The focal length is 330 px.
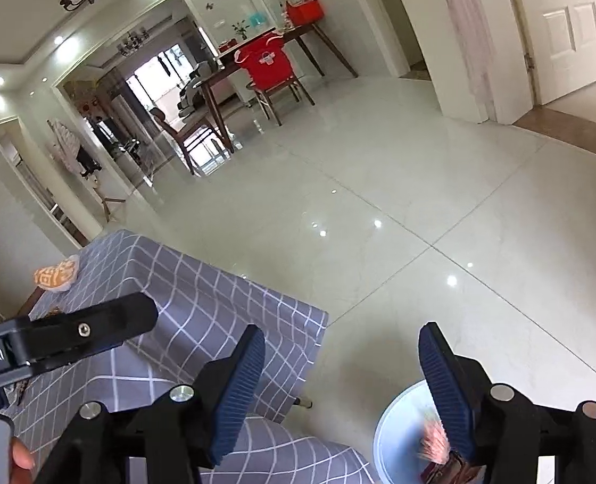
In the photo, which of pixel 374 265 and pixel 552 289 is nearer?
pixel 552 289

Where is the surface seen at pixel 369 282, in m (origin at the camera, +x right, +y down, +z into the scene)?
(0.239, 0.137, 1.079)

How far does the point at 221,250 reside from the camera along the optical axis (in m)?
1.740

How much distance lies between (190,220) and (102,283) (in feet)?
6.659

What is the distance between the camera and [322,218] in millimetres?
1473

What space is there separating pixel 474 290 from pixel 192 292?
784 mm

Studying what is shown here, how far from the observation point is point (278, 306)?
0.572 m

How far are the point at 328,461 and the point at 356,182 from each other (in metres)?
1.351

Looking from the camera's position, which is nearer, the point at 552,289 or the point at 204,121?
the point at 552,289

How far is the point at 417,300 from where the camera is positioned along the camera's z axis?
93.0 centimetres

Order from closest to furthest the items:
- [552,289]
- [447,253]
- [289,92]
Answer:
[552,289]
[447,253]
[289,92]

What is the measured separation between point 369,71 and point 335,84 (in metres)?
0.433

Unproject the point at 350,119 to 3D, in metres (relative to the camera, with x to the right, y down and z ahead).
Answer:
(0.350, -0.857, 2.172)

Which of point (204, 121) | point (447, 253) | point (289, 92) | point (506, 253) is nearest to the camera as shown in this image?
point (506, 253)

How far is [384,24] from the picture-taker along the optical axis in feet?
7.061

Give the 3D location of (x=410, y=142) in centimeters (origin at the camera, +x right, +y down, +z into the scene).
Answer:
(57.1, -51.9, 157.5)

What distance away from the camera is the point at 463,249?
966 mm

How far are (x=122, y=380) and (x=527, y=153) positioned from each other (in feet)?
4.865

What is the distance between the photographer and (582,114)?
1059 millimetres

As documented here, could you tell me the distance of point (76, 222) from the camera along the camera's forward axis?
3668mm

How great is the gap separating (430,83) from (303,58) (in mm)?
1989

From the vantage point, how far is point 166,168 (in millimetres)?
4115

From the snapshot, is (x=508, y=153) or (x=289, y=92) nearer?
(x=508, y=153)
